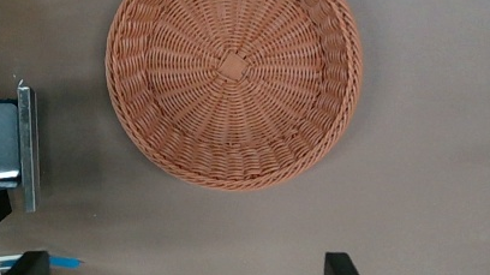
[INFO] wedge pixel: not visible
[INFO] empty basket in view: yes
